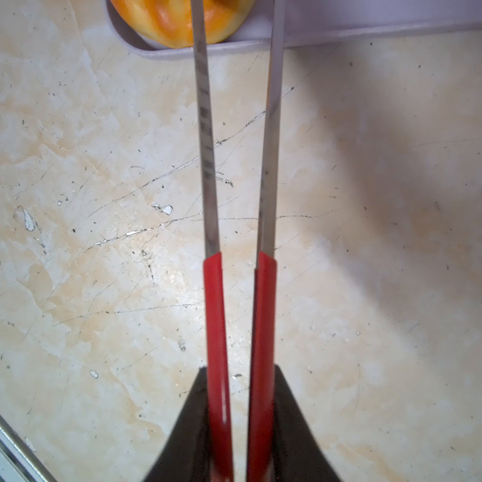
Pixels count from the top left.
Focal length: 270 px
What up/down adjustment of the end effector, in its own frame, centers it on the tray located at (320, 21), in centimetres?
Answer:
You'd move 12.1 cm up.
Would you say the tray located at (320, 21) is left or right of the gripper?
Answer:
Going by the photo, right.
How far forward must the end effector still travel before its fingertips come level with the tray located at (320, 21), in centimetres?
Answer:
About 12.9 cm along the axis.
